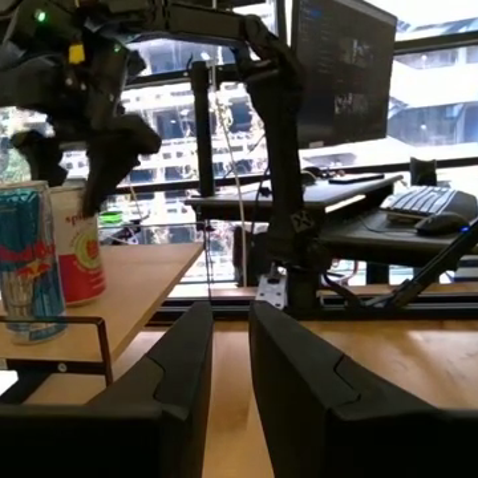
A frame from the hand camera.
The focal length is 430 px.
Q1. In which direction, left or right, would the tall blue-and-silver can at pixel [28, 259] travel across the frame if it were taken away from the middle?
A1. left

Q2. If a plan requires the pink-and-red can at pixel [81, 246] to be left of the gripper in the camera view, is that requirement met?
A2. yes

Q3. Are both of these false from the camera's view: 'the pink-and-red can at pixel [81, 246] is right of the gripper' and 'the gripper is left of the pink-and-red can at pixel [81, 246]'?
A3. yes

